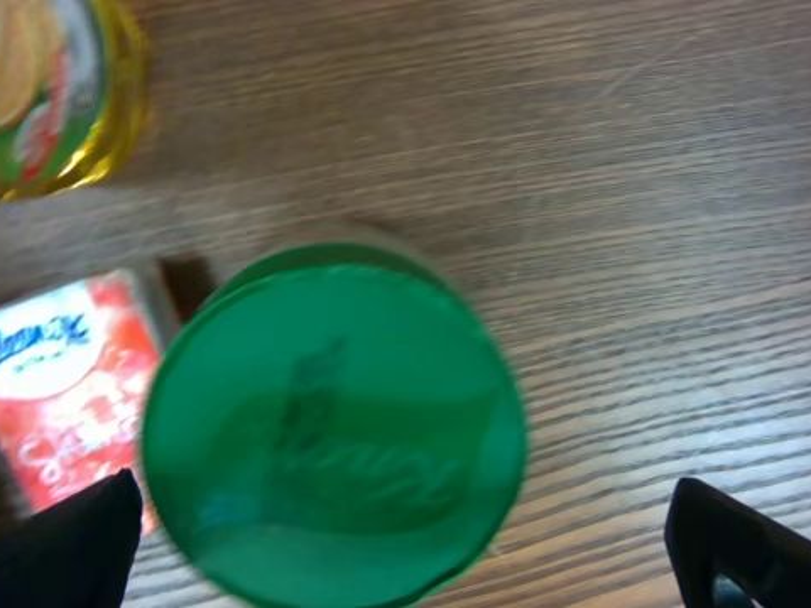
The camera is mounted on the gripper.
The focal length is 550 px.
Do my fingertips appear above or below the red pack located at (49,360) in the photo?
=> below
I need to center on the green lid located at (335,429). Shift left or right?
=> left
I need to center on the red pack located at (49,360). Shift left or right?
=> left
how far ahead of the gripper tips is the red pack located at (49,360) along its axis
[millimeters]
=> 49
